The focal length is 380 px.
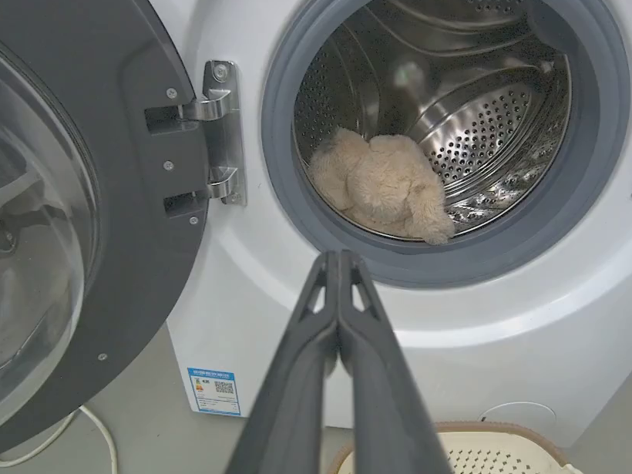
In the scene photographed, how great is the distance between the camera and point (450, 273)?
426mm

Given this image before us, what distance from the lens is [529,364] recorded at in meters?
0.457

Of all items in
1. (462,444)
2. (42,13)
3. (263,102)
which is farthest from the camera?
(462,444)

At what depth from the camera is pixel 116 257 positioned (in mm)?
329

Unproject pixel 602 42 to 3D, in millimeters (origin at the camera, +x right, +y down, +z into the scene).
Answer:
(230, -158, 279)

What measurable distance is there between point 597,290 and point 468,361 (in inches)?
6.86

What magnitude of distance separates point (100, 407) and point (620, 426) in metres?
0.902

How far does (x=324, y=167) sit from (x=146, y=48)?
0.880 ft

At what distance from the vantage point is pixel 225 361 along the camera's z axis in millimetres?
532

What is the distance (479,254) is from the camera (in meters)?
0.430

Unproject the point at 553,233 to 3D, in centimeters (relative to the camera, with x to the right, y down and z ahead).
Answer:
(25.0, -0.3, 37.7)

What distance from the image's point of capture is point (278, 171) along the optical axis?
0.387 m

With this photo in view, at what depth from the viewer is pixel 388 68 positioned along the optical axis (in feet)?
2.137

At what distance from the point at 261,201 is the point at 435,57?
1.502 ft

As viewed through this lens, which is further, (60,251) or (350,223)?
(350,223)

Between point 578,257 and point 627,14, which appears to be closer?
point 627,14

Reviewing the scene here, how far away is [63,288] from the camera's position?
25.8 cm

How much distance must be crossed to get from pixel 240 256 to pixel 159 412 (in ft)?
1.244

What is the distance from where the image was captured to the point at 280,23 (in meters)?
0.319

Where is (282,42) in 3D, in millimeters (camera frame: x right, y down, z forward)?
(-29, -168, 328)

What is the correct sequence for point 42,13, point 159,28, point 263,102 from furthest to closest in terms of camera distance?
point 263,102 > point 159,28 > point 42,13

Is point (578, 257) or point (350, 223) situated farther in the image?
point (350, 223)

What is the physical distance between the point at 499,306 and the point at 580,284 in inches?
3.62
